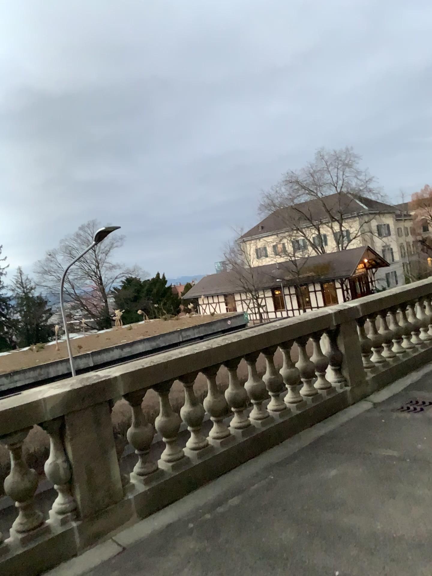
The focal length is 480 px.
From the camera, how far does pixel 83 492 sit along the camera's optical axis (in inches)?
127

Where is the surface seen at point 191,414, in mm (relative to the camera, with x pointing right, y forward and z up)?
(-200, 4016, -1115)

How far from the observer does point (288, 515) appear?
10.1ft

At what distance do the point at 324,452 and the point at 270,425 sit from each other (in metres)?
0.59

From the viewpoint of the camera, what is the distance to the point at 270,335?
15.2 feet

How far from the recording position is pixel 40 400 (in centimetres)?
310

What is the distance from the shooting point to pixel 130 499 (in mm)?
3416

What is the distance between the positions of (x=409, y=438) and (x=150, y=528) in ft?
7.17

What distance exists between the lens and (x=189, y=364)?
12.9 feet

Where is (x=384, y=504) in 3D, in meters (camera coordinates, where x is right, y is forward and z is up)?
(1.06, 2.96, -1.38)

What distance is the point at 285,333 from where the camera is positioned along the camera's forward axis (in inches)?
189

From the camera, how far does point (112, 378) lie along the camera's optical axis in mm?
3441

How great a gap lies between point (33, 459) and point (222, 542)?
1.30 m

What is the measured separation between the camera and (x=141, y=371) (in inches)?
144

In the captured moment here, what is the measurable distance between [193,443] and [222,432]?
314 mm

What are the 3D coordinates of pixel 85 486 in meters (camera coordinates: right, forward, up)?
(-0.88, 3.23, -1.38)
